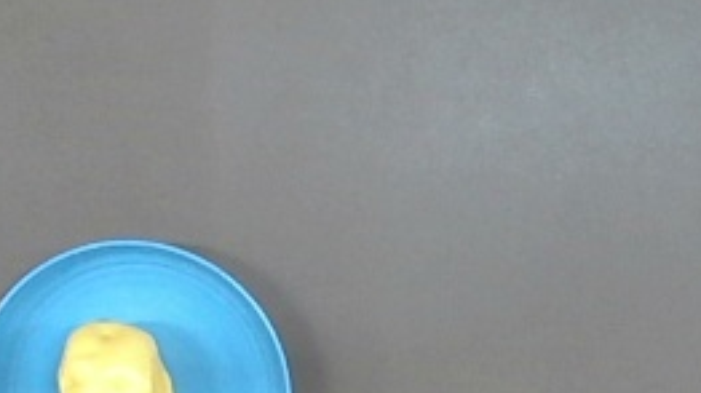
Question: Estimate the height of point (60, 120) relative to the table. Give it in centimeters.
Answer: Around 0.0 centimetres.

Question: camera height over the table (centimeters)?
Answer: Around 65.0 centimetres.

